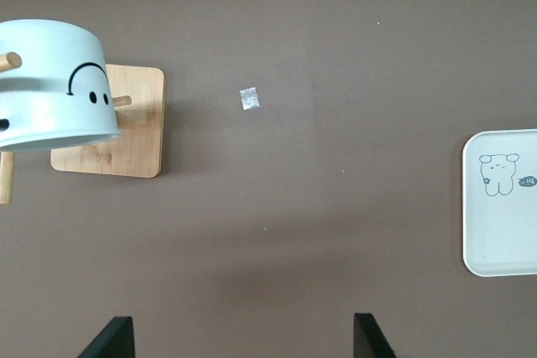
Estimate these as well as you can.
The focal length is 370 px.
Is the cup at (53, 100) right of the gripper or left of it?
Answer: left
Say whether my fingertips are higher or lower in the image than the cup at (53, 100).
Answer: lower
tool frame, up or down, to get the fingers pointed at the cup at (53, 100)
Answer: up
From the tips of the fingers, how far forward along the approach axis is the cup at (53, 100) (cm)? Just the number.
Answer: 11.5
